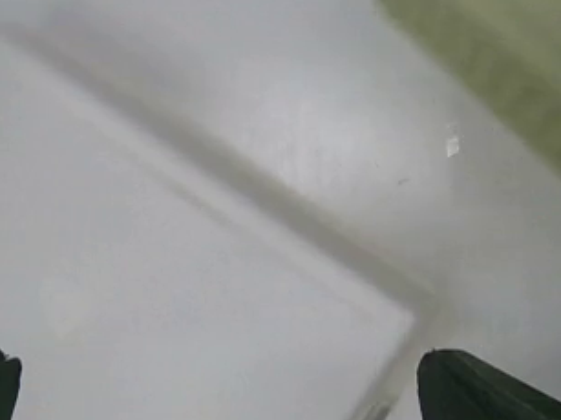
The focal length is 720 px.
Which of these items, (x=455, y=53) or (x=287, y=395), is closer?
(x=287, y=395)

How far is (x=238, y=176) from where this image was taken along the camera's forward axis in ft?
1.306

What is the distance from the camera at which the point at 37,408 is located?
0.325 metres

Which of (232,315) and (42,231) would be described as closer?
(232,315)

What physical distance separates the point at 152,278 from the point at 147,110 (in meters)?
0.130

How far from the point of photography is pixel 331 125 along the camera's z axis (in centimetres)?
38.8

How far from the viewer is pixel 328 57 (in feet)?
1.277

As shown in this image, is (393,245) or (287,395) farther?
(393,245)

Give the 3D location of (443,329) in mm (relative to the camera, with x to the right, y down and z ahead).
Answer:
(83, 62, 372)

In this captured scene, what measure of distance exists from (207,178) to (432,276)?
0.133m

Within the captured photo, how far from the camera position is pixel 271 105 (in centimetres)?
39.5

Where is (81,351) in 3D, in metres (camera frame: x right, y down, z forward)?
(-0.092, 0.065, 0.321)

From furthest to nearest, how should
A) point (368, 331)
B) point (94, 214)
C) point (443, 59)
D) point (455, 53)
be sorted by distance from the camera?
point (443, 59), point (455, 53), point (94, 214), point (368, 331)

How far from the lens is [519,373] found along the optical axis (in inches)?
14.33

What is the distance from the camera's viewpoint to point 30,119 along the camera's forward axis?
1.092ft

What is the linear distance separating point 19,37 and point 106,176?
16.0 cm

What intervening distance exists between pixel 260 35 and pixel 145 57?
68 millimetres

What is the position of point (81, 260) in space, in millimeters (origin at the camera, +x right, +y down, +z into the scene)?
(-91, 23, 323)

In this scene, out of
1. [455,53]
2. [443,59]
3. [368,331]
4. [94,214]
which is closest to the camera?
[368,331]

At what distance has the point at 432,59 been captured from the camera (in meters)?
0.378

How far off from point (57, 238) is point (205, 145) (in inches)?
4.31

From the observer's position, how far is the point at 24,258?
12.95 inches

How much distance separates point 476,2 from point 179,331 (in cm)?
18.1
